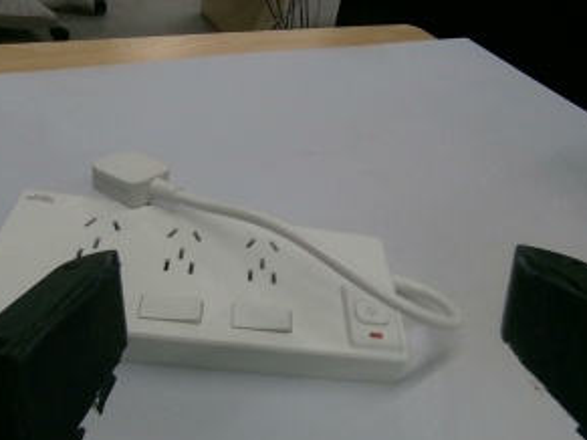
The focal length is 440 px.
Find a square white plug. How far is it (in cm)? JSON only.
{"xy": [128, 180], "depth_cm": 24.3}
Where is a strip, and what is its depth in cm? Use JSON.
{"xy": [186, 297], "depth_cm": 21.4}
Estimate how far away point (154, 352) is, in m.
0.207
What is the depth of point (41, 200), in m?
0.242
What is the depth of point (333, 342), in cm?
21.5
